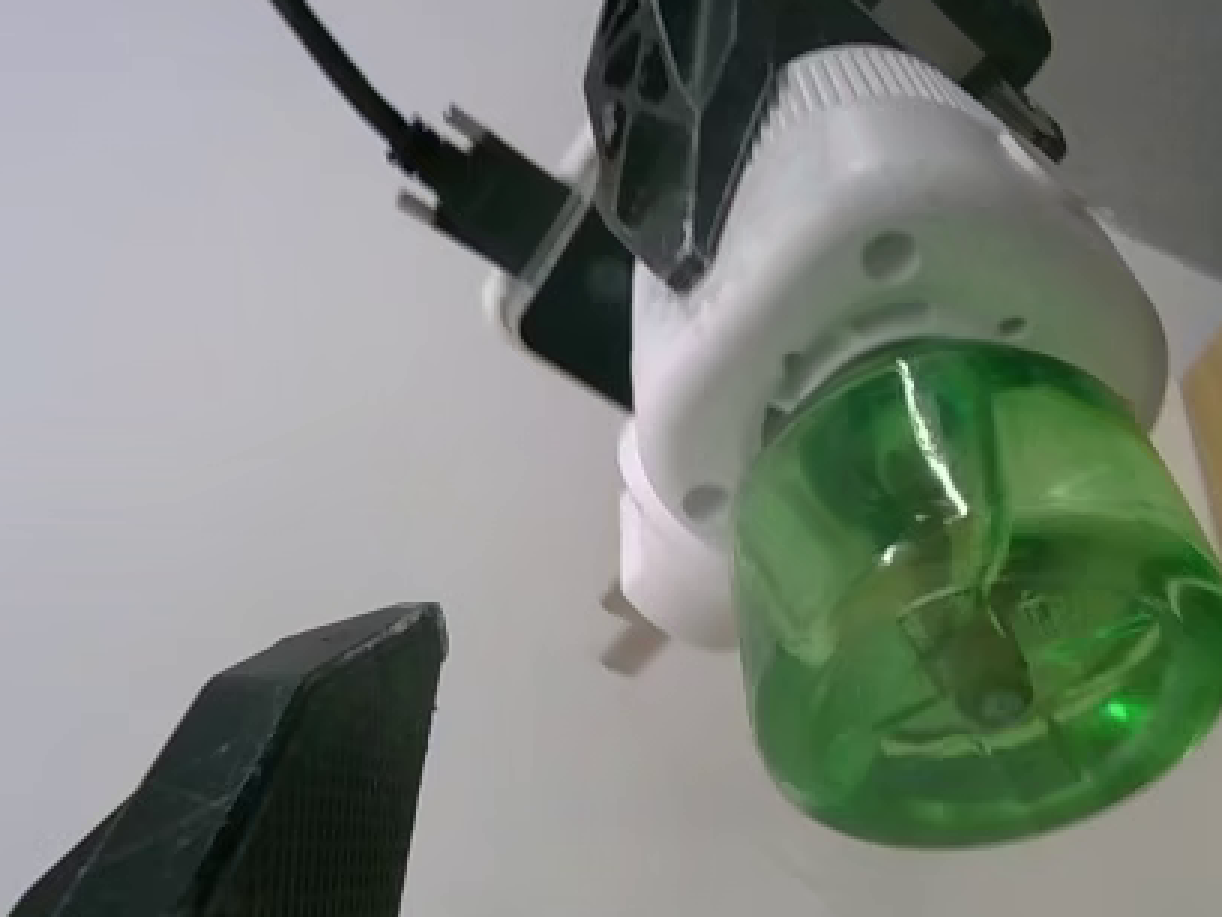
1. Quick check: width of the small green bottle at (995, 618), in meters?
0.042 meters.
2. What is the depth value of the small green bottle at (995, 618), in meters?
0.099 meters.
